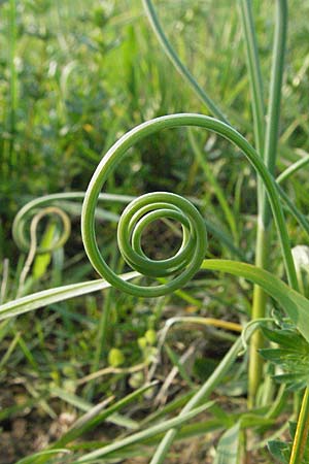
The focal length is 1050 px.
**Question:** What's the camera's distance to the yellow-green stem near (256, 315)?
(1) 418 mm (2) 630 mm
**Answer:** 1

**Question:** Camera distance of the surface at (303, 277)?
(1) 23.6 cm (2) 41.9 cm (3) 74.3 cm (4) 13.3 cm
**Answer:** 2

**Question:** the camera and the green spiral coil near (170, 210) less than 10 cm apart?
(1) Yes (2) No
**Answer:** 2

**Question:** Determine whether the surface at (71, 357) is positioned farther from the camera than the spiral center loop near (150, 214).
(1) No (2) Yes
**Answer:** 2

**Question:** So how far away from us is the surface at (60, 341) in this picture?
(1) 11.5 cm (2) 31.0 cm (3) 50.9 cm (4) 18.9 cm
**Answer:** 3

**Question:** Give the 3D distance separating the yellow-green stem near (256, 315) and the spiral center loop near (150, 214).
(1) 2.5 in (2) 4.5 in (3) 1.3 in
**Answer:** 2

